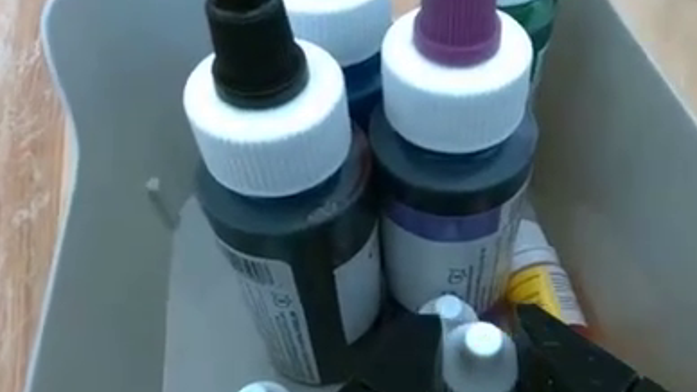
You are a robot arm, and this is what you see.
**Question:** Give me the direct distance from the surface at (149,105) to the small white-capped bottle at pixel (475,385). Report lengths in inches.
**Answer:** Approximately 5.2 inches.

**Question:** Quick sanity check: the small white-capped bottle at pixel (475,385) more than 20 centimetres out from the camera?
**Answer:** no

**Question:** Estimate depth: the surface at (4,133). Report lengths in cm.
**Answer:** Its depth is about 22.8 centimetres.

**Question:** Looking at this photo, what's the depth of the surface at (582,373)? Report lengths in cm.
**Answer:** I'd say 7.2 centimetres.

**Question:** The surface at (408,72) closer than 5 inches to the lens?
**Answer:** yes

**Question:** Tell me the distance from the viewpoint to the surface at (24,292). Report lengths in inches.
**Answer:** That's 7.3 inches.

